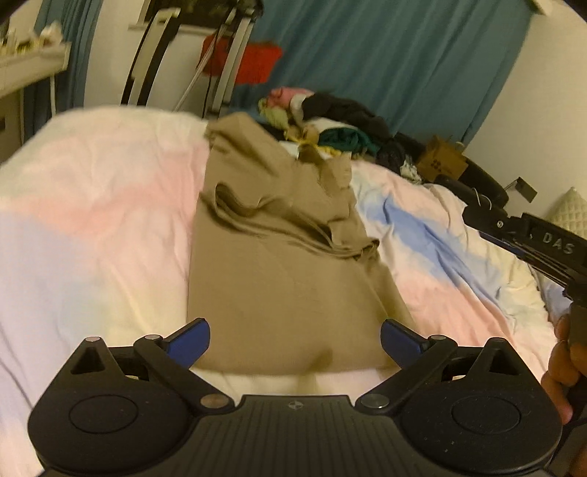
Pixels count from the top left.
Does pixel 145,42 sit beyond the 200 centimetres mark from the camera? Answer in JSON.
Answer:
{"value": false}
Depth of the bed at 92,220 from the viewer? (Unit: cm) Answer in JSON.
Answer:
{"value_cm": 23.7}
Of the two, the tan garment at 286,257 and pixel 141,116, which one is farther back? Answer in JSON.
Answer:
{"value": "pixel 141,116"}
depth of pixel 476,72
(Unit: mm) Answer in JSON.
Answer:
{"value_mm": 1242}
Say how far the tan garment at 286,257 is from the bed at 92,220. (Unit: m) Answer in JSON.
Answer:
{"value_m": 0.226}
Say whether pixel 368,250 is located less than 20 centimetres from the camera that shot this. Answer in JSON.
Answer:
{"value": false}
